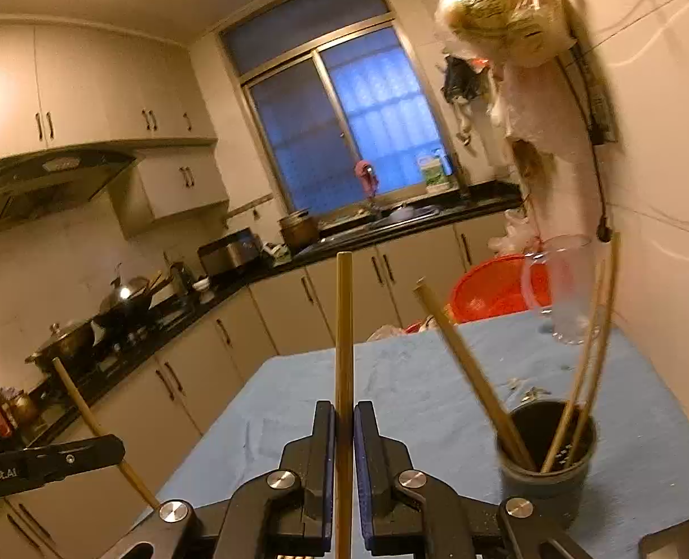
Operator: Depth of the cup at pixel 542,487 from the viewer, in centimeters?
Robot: I'd estimate 17.4 centimeters.
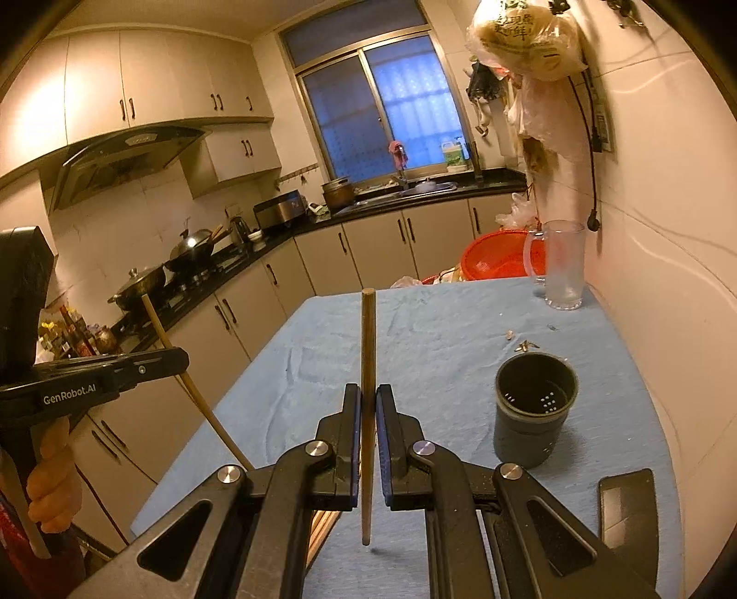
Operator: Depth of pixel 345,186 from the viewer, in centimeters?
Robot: I'd estimate 184.5 centimeters.
